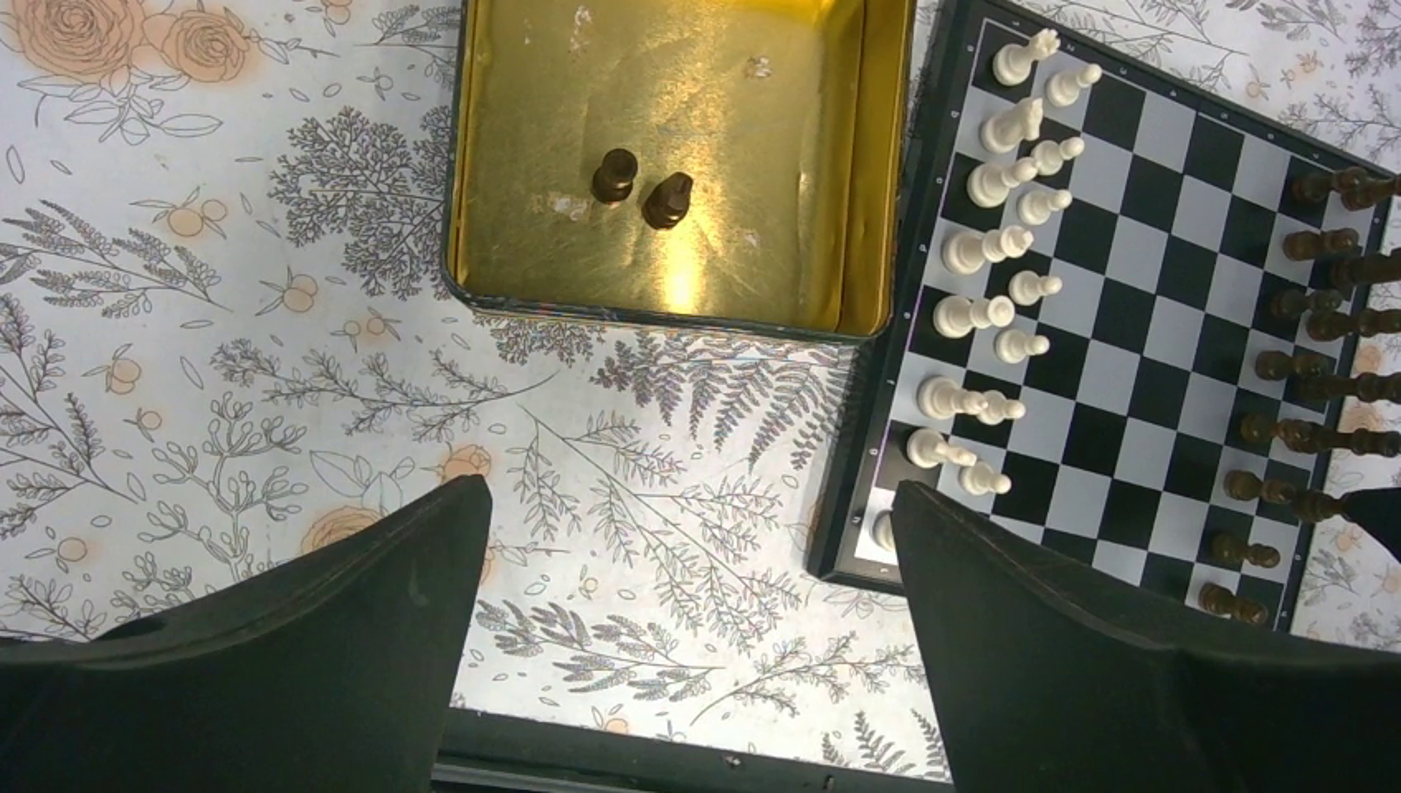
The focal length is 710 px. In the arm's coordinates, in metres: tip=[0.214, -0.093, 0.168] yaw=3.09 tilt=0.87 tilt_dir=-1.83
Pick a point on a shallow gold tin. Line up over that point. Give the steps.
Shallow gold tin: pixel (745, 90)
Going straight down, the gripper lands at: (606, 437)
Gap right in the picture ≈ 0.059 m
Gap up in the picture ≈ 0.152 m
Picture right, in the arm's axes = (cos(yaw), sin(yaw)) = (cos(3.09), sin(3.09)) = (-0.999, 0.052)
Picture up, in the arm's axes = (-sin(yaw), cos(yaw)) = (-0.052, -0.999)
Move = gap right × picture right + gap up × picture up = 0.059 × (-0.999, 0.052) + 0.152 × (-0.052, -0.999) = (-0.067, -0.149) m
Goal = tip + move = (0.214, -0.093) + (-0.067, -0.149) = (0.147, -0.242) m
Length of the move = √((-0.067)² + (-0.149)²) = 0.163 m
Already lined up (within 0.02 m)? 0.163 ≥ 0.02, so no
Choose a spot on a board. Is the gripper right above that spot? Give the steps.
Board: pixel (1160, 248)
Going straight down, the gripper lands at: (606, 437)
Gap right in the picture ≈ 0.274 m
Gap up in the picture ≈ 0.092 m
Picture right, in the arm's axes = (cos(yaw), sin(yaw)) = (cos(3.09), sin(3.09)) = (-0.999, 0.052)
Picture up, in the arm's axes = (-sin(yaw), cos(yaw)) = (-0.052, -0.999)
Move = gap right × picture right + gap up × picture up = 0.274 × (-0.999, 0.052) + 0.092 × (-0.052, -0.999) = (-0.279, -0.078) m
Goal = tip + move = (0.214, -0.093) + (-0.279, -0.078) = (-0.065, -0.171) m
Length of the move = √((-0.279)² + (-0.078)²) = 0.290 m
Lined up (within 0.02 m)? 0.290 ≥ 0.02, so no
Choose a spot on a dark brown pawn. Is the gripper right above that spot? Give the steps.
Dark brown pawn: pixel (1306, 243)
Going straight down, the gripper lands at: (606, 437)
Gap right in the picture ≈ 0.358 m
Gap up in the picture ≈ 0.099 m
Picture right, in the arm's axes = (cos(yaw), sin(yaw)) = (cos(3.09), sin(3.09)) = (-0.999, 0.052)
Picture up, in the arm's axes = (-sin(yaw), cos(yaw)) = (-0.052, -0.999)
Move = gap right × picture right + gap up × picture up = 0.358 × (-0.999, 0.052) + 0.099 × (-0.052, -0.999) = (-0.363, -0.080) m
Goal = tip + move = (0.214, -0.093) + (-0.363, -0.080) = (-0.149, -0.173) m
Length of the move = √((-0.363)² + (-0.080)²) = 0.372 m
Lined up (within 0.02 m)? 0.372 ≥ 0.02, so no
